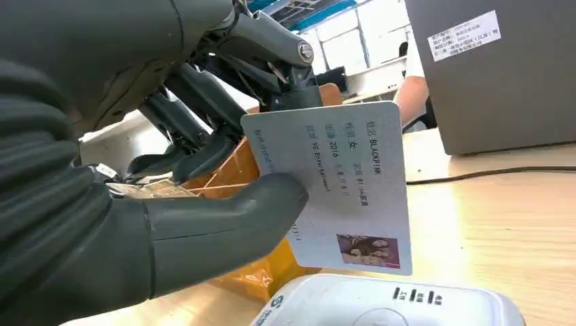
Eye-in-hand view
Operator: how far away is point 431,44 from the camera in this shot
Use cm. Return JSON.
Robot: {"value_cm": 32.6}
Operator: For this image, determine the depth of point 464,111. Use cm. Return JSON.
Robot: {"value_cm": 33.7}
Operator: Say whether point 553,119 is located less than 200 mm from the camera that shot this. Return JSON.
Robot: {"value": false}
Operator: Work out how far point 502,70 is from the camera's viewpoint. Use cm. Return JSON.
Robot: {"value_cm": 30.3}
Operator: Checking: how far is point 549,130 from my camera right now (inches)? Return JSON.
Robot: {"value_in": 12.0}
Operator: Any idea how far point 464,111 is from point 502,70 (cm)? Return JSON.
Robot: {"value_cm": 5.4}
